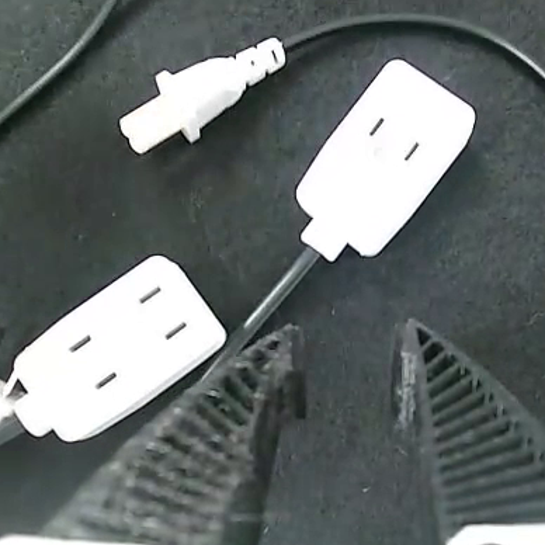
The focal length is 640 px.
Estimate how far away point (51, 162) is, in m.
0.196
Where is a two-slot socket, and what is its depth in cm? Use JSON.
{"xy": [152, 294], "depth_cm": 16.9}
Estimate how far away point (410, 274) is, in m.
0.186
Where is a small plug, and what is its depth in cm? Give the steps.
Position in the image: (198, 92)
Endpoints: (131, 146), (241, 51)
Apparent size = sqrt((241 - 131)**2 + (146 - 51)**2) = 145 px
True size ~ 4.3 cm
Distance = focal length * true size / apparent size = 640 * 4.3 / 145 = 19.0 cm
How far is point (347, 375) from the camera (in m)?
0.182
